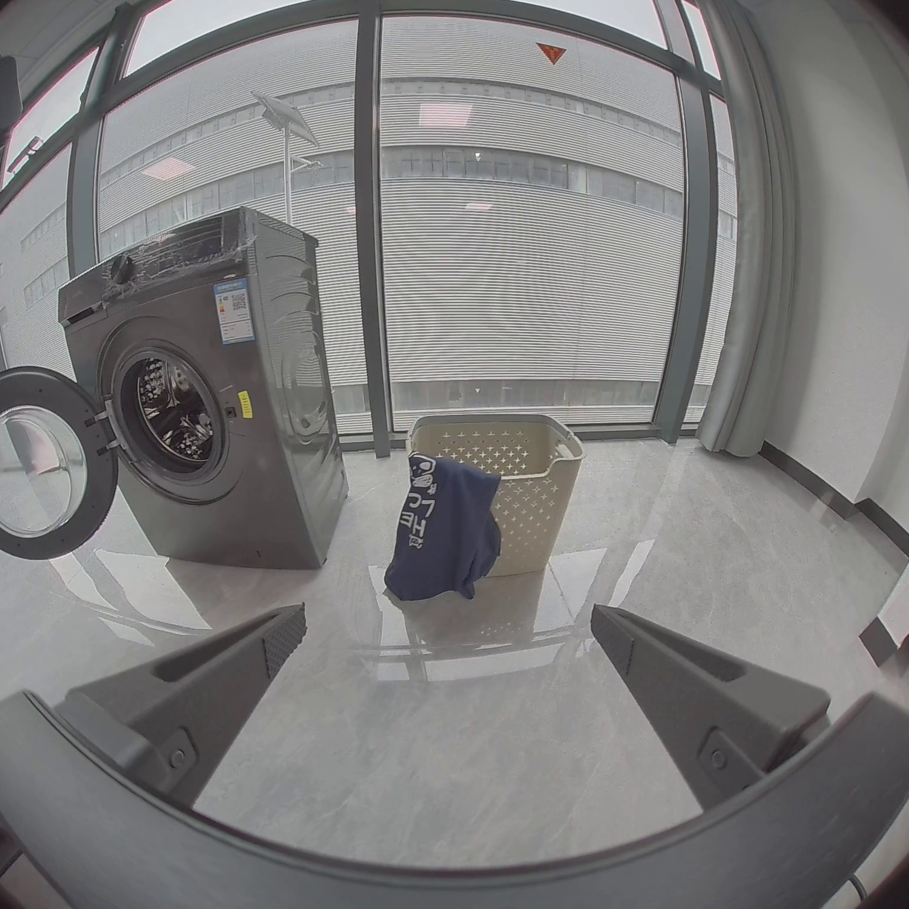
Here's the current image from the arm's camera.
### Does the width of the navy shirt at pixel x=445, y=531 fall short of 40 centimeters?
yep

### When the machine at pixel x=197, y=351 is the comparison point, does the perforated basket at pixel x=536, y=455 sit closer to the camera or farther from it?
farther

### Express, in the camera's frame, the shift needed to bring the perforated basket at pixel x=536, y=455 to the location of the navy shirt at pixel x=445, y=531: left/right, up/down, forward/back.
left: 25.8 centimeters / down: 15.0 centimeters / back: 23.9 centimeters

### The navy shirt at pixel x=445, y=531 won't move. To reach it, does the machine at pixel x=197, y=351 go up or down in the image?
down

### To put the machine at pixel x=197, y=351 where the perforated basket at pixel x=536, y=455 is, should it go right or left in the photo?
right

